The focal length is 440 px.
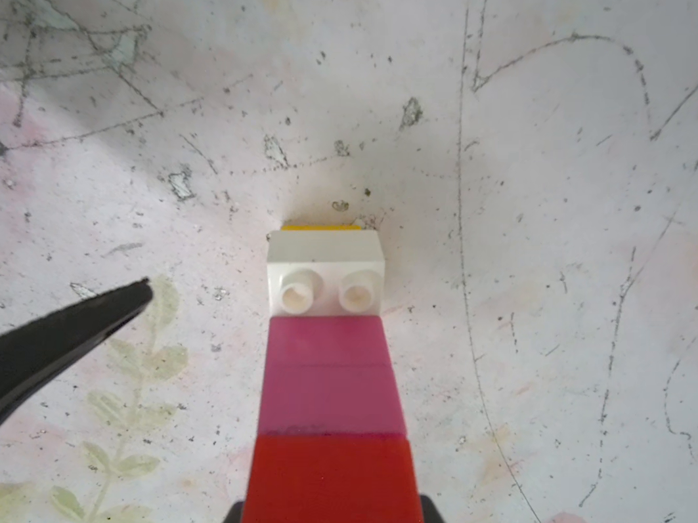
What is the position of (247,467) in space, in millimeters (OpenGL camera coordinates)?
(-54, -101, -227)

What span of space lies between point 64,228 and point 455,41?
159mm

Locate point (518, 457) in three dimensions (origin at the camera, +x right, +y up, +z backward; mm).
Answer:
(90, -98, -239)

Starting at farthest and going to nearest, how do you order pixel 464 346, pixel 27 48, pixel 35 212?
pixel 464 346
pixel 35 212
pixel 27 48

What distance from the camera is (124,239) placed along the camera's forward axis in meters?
0.171

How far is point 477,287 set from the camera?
19.4cm

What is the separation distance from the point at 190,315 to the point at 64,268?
2.08 inches

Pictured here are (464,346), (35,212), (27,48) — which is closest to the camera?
(27,48)

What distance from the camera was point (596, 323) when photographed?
0.206 m

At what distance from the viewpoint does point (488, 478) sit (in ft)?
0.798

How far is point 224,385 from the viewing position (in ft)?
0.669

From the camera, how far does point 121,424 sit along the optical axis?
20.9 centimetres

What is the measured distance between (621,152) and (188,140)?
0.532 ft

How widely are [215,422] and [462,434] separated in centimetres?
12.6

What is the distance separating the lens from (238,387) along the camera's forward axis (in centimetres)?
20.5

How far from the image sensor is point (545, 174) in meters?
0.176

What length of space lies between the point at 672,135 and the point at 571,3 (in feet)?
0.207

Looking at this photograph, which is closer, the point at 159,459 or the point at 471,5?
the point at 471,5

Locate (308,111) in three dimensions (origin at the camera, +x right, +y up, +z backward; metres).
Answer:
(-0.015, 0.050, -0.159)

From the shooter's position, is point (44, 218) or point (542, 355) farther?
point (542, 355)

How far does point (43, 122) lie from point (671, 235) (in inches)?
9.74

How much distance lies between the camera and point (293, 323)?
12.1 cm

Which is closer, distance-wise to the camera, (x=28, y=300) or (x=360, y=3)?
(x=360, y=3)
